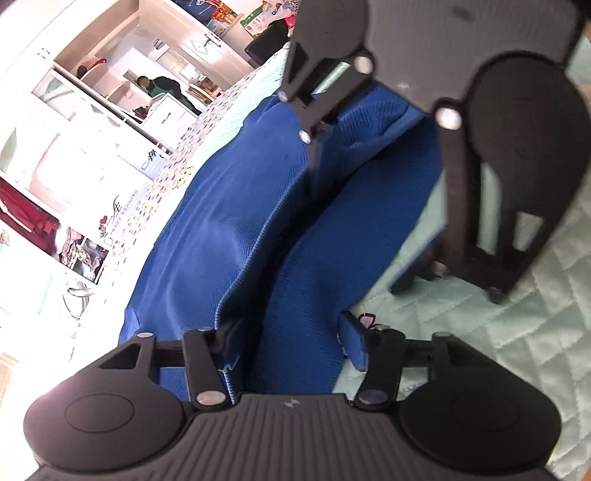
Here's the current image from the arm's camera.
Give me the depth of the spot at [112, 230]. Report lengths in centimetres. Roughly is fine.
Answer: 194 centimetres
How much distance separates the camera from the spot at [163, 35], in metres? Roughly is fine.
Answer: 2.09 metres
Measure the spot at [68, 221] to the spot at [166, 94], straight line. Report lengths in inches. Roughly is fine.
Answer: 54 inches
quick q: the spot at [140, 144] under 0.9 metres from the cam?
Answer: Nope
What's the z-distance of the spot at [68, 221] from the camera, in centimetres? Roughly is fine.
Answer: 168 centimetres
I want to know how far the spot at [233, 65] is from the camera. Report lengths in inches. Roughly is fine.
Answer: 86 inches
